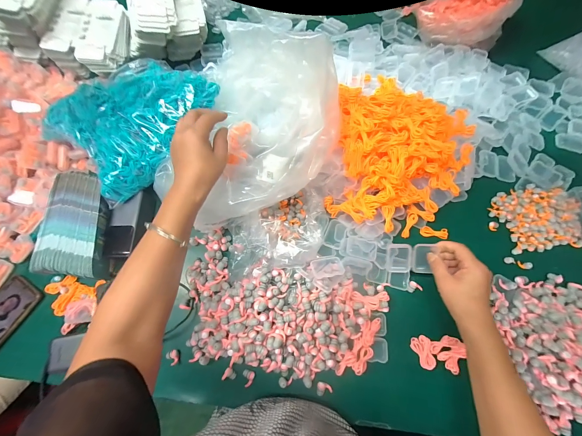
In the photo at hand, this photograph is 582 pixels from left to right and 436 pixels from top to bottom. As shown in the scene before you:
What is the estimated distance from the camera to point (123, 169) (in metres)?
0.43

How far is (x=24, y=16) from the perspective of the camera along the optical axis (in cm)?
51.4

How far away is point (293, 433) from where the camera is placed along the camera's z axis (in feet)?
0.93

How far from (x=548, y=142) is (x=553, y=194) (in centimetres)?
14.2

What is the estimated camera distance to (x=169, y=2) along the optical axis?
0.53 m

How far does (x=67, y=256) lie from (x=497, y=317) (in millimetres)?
717

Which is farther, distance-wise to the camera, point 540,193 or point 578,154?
point 578,154

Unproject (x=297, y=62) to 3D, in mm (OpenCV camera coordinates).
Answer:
(11, -253, 407)

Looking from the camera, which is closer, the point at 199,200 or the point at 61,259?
the point at 199,200

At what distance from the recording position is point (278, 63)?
0.41 metres

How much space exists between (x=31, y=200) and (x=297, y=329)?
547mm

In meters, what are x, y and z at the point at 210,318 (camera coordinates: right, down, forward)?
(-0.135, 0.169, 0.420)

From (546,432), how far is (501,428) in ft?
0.13

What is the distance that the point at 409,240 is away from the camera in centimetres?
48.3

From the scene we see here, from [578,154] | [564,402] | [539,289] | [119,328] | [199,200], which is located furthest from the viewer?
[578,154]

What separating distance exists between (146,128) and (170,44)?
29.5cm

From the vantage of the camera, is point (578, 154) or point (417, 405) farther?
point (578, 154)

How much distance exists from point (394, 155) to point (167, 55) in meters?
0.61

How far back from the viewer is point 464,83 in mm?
519

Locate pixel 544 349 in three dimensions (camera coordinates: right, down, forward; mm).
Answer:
(390, 202, 386)

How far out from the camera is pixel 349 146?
43.2cm

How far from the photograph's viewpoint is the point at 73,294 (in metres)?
0.45

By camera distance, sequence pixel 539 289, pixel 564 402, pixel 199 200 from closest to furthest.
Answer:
pixel 199 200
pixel 564 402
pixel 539 289
